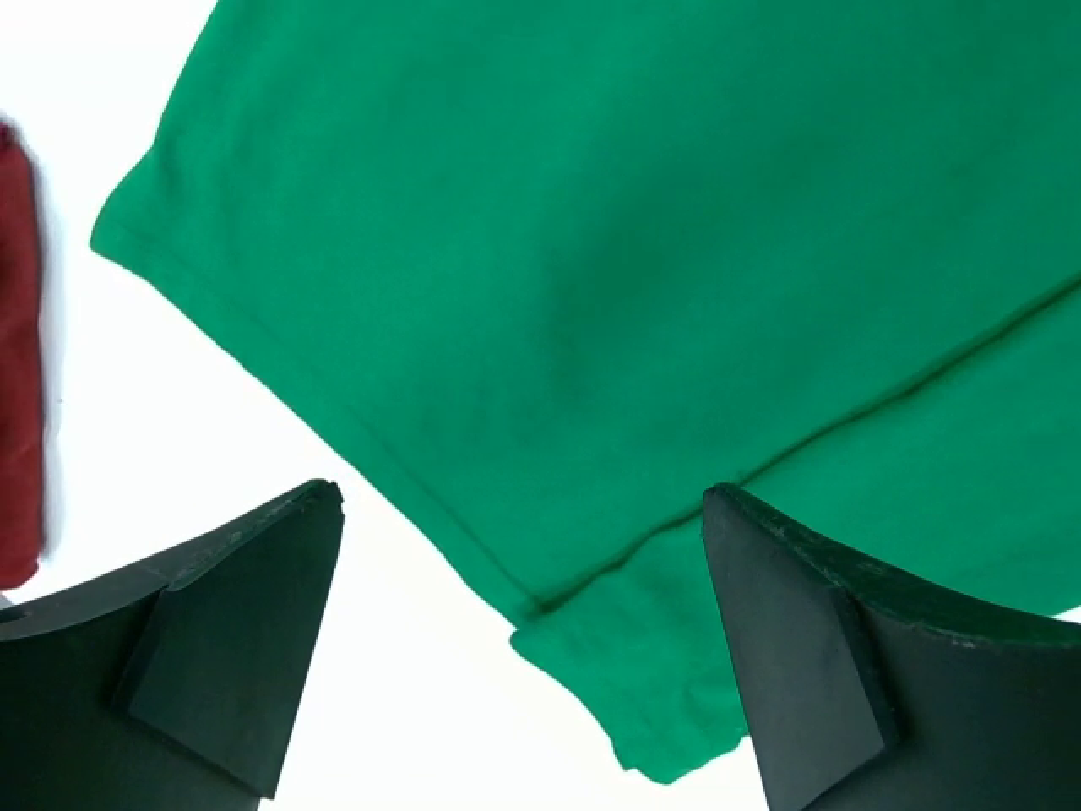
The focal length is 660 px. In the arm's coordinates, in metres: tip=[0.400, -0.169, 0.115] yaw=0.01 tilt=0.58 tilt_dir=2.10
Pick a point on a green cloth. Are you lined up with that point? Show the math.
Green cloth: pixel (580, 262)
Spot straight below the gripper: (610, 365)
Offset right in the picture: about -0.011 m
Offset up in the picture: about 0.034 m
Picture right, in the arm's axes = (cos(yaw), sin(yaw)) = (cos(0.01), sin(0.01)) = (1.000, 0.010)
Picture up, in the arm's axes = (-sin(yaw), cos(yaw)) = (-0.010, 1.000)
Move = offset right * picture right + offset up * picture up = -0.011 * (1.000, 0.010) + 0.034 * (-0.010, 1.000) = (-0.011, 0.034) m
Target = tip + move = (0.400, -0.169) + (-0.011, 0.034) = (0.389, -0.135) m
Distance to move = sqrt((-0.011)^2 + 0.034^2) = 0.036 m
Lined up (within 0.02 m)? 0.036 >= 0.02, so no
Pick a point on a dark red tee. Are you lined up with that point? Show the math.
Dark red tee: pixel (21, 249)
Spot straight below the gripper: (610, 365)
Offset right in the picture: about -0.251 m
Offset up in the picture: about 0.033 m
Picture right, in the arm's axes = (cos(yaw), sin(yaw)) = (cos(0.01), sin(0.01)) = (1.000, 0.010)
Picture up, in the arm's axes = (-sin(yaw), cos(yaw)) = (-0.010, 1.000)
Move = offset right * picture right + offset up * picture up = -0.251 * (1.000, 0.010) + 0.033 * (-0.010, 1.000) = (-0.251, 0.030) m
Target = tip + move = (0.400, -0.169) + (-0.251, 0.030) = (0.149, -0.139) m
Distance to move = sqrt((-0.251)^2 + 0.030^2) = 0.253 m
Lined up (within 0.02 m)? 0.253 >= 0.02, so no
